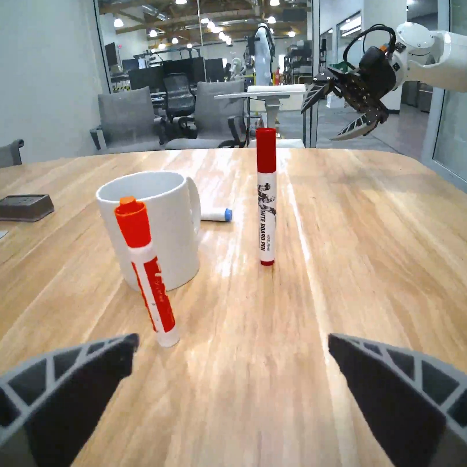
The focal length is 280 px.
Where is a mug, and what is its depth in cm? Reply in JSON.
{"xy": [170, 195], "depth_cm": 23.4}
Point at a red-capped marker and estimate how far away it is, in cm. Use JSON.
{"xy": [266, 135], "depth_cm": 23.0}
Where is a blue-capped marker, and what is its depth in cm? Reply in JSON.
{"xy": [212, 213], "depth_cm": 38.7}
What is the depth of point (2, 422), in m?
0.056
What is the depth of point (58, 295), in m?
0.281
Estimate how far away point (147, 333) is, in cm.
23.2
